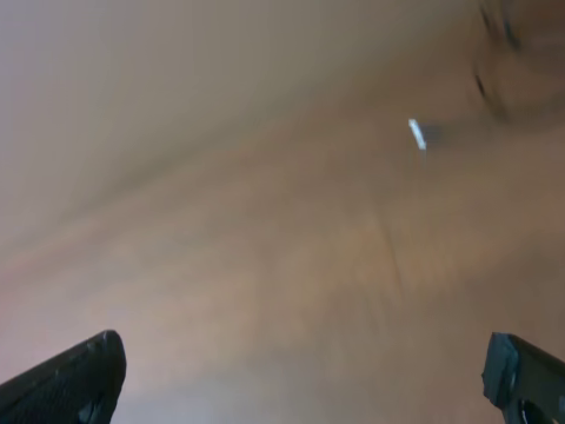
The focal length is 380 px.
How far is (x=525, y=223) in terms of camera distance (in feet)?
0.805

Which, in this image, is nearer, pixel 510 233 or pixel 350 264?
pixel 510 233

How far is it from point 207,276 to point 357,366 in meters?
0.197

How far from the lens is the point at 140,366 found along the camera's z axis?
0.336 metres

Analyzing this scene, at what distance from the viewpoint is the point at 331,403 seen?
0.737 feet

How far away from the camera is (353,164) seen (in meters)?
0.404

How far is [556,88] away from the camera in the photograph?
329 mm

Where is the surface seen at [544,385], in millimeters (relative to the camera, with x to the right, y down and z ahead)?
(52, 34, 71)

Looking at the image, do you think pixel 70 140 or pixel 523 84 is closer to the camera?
pixel 523 84

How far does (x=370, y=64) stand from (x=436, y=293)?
40.9 cm

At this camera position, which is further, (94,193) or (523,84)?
(94,193)

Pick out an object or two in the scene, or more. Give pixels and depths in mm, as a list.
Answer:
- pale plug [417, 133]: 385 mm

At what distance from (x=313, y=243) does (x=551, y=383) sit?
273 mm

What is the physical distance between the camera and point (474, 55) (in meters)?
0.445

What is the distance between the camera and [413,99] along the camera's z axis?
0.440 meters

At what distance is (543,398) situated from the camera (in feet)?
0.234

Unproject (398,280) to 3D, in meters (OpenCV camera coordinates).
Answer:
(0.082, 0.049, 0.264)

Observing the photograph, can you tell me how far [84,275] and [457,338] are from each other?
1.582ft
